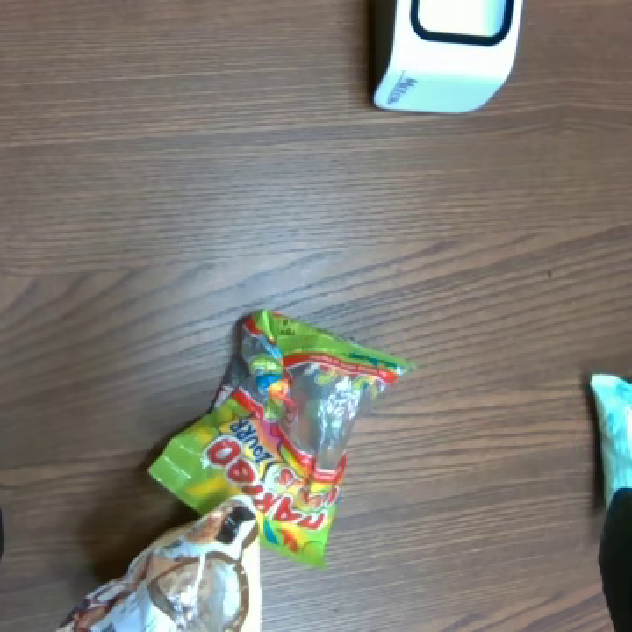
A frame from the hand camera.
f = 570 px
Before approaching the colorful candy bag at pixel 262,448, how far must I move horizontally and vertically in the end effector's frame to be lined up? left 2 cm, down 17 cm
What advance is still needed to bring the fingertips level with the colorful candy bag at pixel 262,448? 22 cm
